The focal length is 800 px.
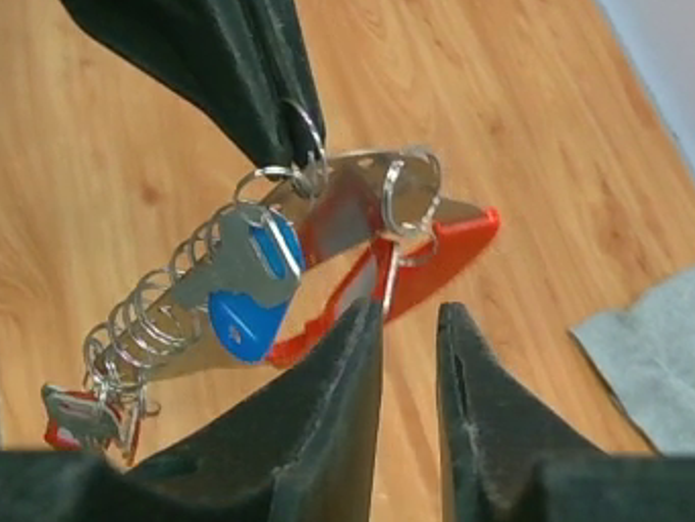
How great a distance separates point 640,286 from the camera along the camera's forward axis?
0.74m

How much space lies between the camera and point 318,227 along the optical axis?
0.627 ft

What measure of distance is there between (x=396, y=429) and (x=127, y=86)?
1.128 ft

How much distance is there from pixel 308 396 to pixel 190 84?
119 mm

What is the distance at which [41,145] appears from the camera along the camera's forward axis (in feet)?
1.97

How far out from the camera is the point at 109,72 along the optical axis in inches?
25.77

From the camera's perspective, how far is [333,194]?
0.19 m

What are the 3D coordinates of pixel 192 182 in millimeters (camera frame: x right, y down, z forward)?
(-118, -61, 629)

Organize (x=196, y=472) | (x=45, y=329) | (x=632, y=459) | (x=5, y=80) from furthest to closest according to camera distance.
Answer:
(x=5, y=80), (x=45, y=329), (x=196, y=472), (x=632, y=459)

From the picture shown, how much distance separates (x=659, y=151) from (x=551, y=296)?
0.919 ft

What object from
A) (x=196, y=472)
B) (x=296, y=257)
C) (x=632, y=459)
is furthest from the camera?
(x=296, y=257)

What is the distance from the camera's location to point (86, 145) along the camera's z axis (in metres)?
0.61

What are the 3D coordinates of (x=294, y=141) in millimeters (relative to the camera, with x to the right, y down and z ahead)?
(-12, -27, 180)

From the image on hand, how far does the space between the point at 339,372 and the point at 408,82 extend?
2.268 feet

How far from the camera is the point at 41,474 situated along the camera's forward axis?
0.04 m

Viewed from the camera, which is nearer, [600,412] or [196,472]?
[196,472]

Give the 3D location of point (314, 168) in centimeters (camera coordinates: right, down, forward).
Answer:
(-0.7, -2.1, 18.1)

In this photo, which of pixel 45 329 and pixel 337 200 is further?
pixel 45 329

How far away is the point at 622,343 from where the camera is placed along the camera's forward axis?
67.4 cm

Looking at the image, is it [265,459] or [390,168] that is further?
[390,168]

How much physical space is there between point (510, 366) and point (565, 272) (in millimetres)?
123

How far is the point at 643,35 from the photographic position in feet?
3.05

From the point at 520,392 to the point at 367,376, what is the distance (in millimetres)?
26
